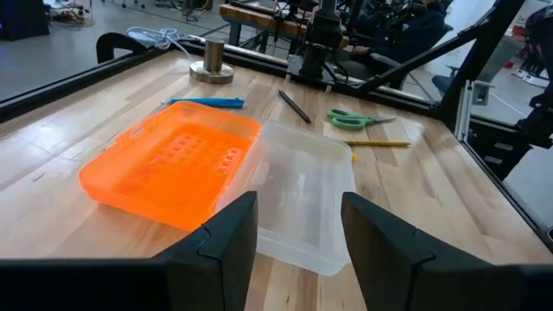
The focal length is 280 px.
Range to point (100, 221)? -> 26.0 centimeters.
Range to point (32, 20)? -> 314.6 centimeters.
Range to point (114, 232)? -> 25.3 centimeters.
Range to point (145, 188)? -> 30.2 centimeters.
